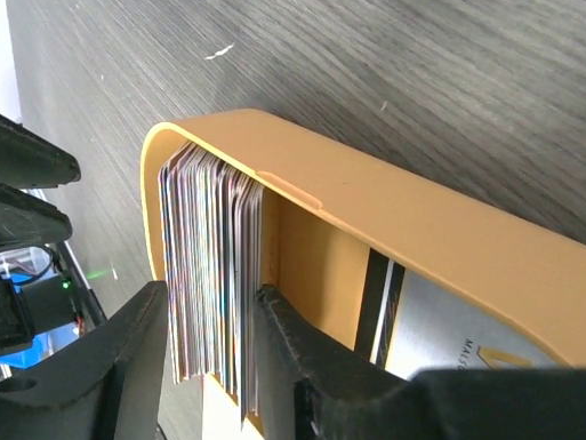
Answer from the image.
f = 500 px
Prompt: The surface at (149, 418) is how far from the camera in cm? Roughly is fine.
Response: About 10 cm

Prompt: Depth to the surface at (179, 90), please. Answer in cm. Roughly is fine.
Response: About 24 cm

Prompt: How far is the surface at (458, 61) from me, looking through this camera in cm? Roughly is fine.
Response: About 13 cm

